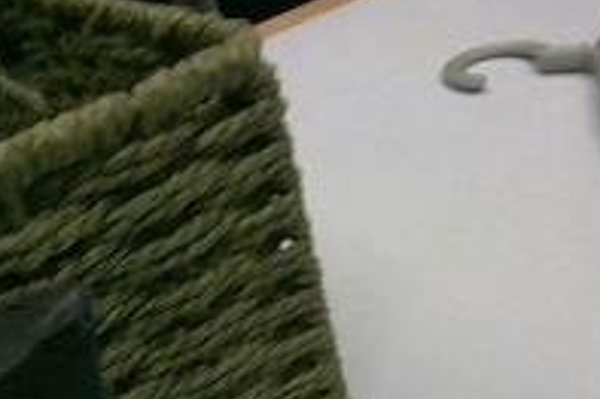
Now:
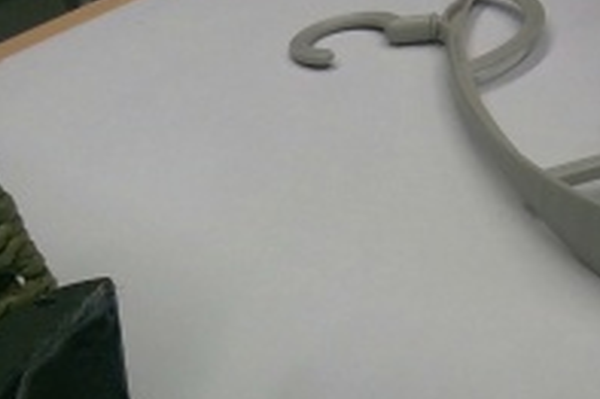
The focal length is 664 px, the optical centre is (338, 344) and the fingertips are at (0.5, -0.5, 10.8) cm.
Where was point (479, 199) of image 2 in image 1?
out of view
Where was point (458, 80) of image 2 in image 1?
out of view
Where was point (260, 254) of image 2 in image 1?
[425, 252]
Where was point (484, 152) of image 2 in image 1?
out of view
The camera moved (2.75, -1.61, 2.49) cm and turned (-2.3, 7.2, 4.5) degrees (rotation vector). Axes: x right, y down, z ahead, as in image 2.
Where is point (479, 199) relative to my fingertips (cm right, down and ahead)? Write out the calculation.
Match in image 1: out of view, so can't triangulate
Estimated depth ≈ 25.0 cm
Right of the camera = (x - centre x) * depth / focal length = (479 - 338) * 25.0 / 664 = 5.3 cm
Down from the camera = (y - centre y) * depth / focal length = (199 - 344) * 25.0 / 664 = -5.5 cm
From the fingertips = (right, down, depth) - fingertips = (5.3, -5.5, 25.0) - (0.5, -0.5, 10.8) = (4.8, -5.0, 14.2) cm
If I closed now, would that point be between the fingertips? no
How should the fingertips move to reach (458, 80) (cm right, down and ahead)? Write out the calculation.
Match in image 1: out of view, so can't triangulate
Estimated depth ≈ 30.9 cm
Right of the camera = (x - centre x) * depth / focal length = (458 - 338) * 30.9 / 664 = 5.6 cm
Down from the camera = (y - centre y) * depth / focal length = (80 - 344) * 30.9 / 664 = -12.3 cm
From the fingertips = (right, down, depth) - fingertips = (5.6, -12.3, 30.9) - (0.5, -0.5, 10.8) = (5.1, -11.8, 20.1) cm
If I closed now, would that point be between the fingertips? no
